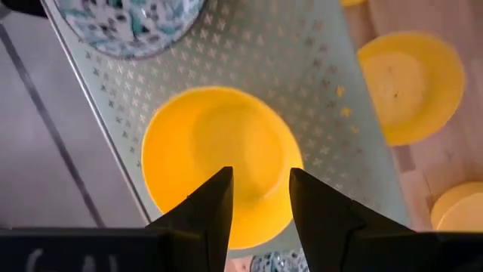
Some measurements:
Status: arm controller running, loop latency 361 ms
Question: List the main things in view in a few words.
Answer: Yellow bowls, a patterned dish, a speckled grey-green surface, black gripper fingers

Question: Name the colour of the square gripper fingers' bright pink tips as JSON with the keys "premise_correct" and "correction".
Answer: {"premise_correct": false, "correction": "The gripper fingers are black, with no bright pink tips."}

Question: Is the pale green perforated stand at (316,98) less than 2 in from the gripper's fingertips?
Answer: No

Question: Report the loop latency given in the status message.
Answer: 361 ms

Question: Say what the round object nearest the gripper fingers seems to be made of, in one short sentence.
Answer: It seems to be made of plastic.

